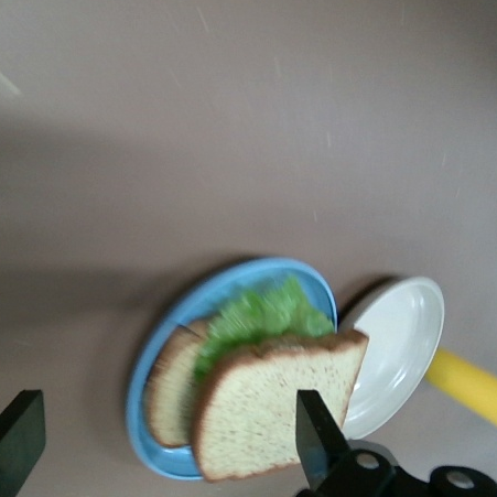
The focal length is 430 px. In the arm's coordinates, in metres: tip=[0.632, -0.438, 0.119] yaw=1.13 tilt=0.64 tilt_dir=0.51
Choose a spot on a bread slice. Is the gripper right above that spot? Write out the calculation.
Bread slice: pixel (242, 436)
Where the gripper would land: (77, 269)
Error right in the picture ≈ 0.082 m
Error up in the picture ≈ -0.135 m
Picture right, in the arm's axes = (cos(yaw), sin(yaw)) = (cos(1.13), sin(1.13)) = (0.427, 0.904)
Picture up, in the arm's axes = (-sin(yaw), cos(yaw)) = (-0.904, 0.427)
Move = error right · picture right + error up · picture up = 0.082 · (0.427, 0.904) + (-0.135) · (-0.904, 0.427) = (0.157, 0.016) m
Target = tip + move = (0.632, -0.438) + (0.157, 0.016) = (0.789, -0.422) m
Distance to move = √(0.157² + 0.016²) = 0.158 m
Lined up (within 0.02 m)? 0.158 ≥ 0.02, so no
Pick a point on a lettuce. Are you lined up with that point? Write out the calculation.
Lettuce: pixel (252, 317)
Where the gripper would land: (77, 269)
Error right in the picture ≈ 0.114 m
Error up in the picture ≈ -0.063 m
Picture right, in the arm's axes = (cos(yaw), sin(yaw)) = (cos(1.13), sin(1.13)) = (0.427, 0.904)
Picture up, in the arm's axes = (-sin(yaw), cos(yaw)) = (-0.904, 0.427)
Move = error right · picture right + error up · picture up = 0.114 · (0.427, 0.904) + (-0.063) · (-0.904, 0.427) = (0.106, 0.076) m
Target = tip + move = (0.632, -0.438) + (0.106, 0.076) = (0.738, -0.362) m
Distance to move = √(0.106² + 0.076²) = 0.130 m
Lined up (within 0.02 m)? 0.130 ≥ 0.02, so no
